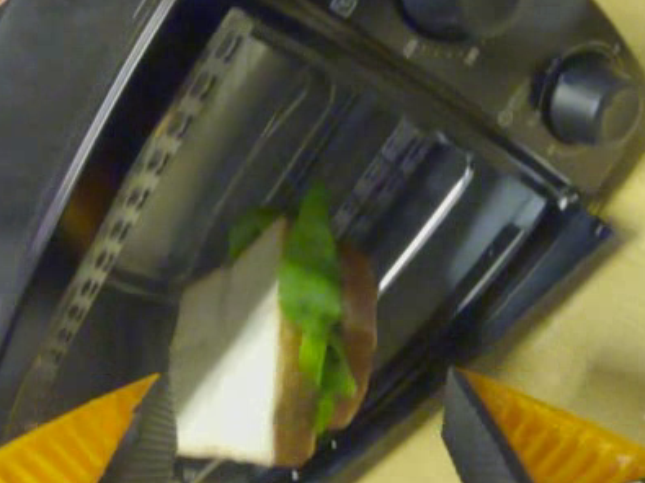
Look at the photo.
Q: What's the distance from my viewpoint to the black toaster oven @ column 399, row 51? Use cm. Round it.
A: 15 centimetres.
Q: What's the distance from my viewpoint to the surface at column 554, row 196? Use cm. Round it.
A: 21 centimetres.
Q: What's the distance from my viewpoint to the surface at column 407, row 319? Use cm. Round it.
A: 25 centimetres.
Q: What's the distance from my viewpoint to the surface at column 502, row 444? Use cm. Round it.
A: 10 centimetres.
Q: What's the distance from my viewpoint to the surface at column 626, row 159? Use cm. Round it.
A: 22 centimetres.
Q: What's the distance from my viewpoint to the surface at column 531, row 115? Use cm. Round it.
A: 18 centimetres.
